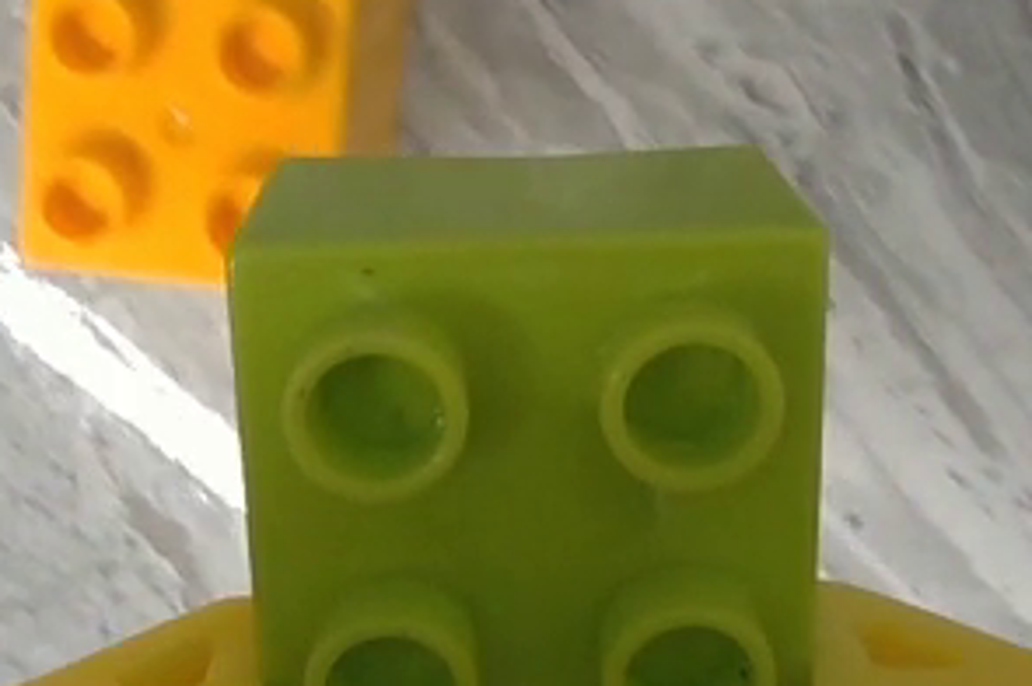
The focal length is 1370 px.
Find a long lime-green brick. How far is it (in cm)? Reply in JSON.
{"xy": [526, 274], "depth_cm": 7.3}
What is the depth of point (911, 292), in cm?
16.7
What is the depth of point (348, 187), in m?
0.083
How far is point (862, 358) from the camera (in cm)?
16.9
